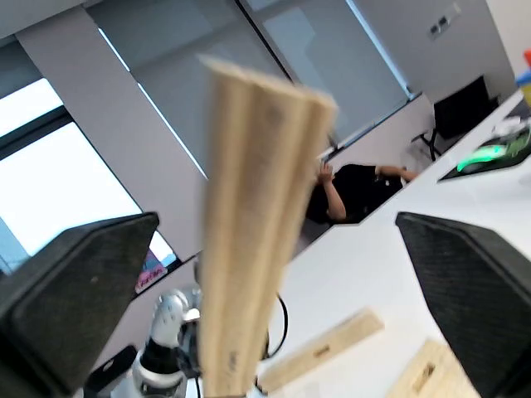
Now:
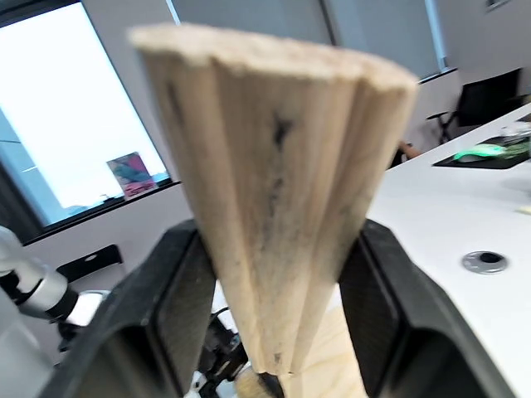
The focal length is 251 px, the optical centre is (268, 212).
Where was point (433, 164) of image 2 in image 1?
[439, 180]
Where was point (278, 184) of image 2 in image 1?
moved
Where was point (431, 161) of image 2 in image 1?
[435, 177]
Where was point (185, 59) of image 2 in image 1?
moved
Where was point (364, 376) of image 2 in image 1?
on the gripper
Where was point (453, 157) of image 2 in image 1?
[456, 168]
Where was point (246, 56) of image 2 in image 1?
moved
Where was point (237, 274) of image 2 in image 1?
moved
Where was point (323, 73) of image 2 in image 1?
moved
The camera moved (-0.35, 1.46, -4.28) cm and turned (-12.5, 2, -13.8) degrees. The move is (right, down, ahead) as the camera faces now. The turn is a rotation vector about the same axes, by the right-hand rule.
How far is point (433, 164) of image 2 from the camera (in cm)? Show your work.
Match in image 1: (439, 180)
Lens distortion: small
Without the rotation = (439, 180) rotated by (12.5, -2, 13.8) degrees = (441, 166)
Disparity in x = 441 - 433 = 8 px, too small to triangulate
Depth by eye ≈ 86.0 cm
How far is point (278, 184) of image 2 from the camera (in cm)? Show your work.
Match in image 1: it moved, so can't triangulate
Depth by eye ≈ 5.8 cm
